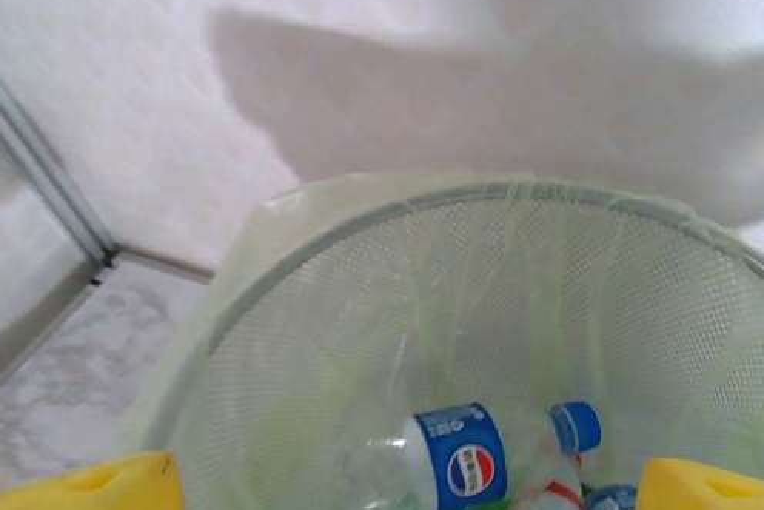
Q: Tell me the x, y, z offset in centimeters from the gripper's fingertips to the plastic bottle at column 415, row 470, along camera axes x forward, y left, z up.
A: (24.5, -0.4, -8.5)
